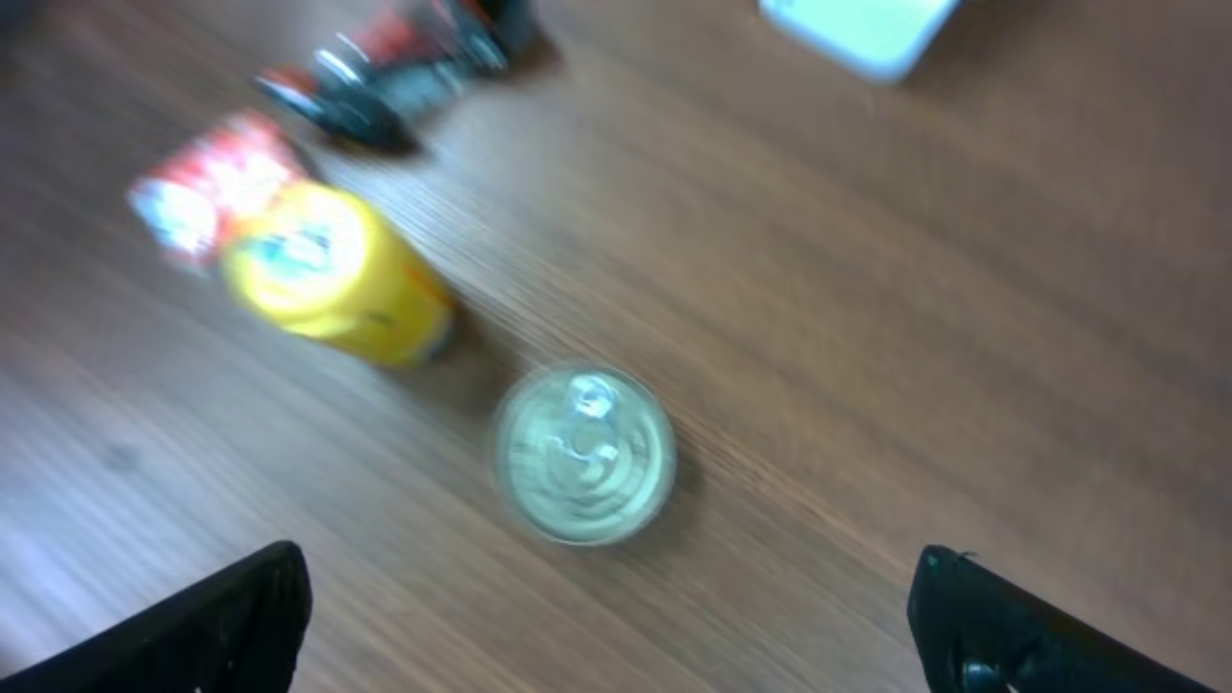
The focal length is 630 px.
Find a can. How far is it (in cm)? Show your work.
Position in the image: (584, 426)
Edge pixels: (585, 364), (585, 543)
Size in the image = 543 − 364 = 179 px
Physical size ≈ 7.5 cm
Distance = focal length × physical size / size in the image = 630 × 7.5 / 179 = 26.4 cm
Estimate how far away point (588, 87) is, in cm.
33.3
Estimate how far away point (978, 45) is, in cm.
32.9
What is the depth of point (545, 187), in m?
0.32
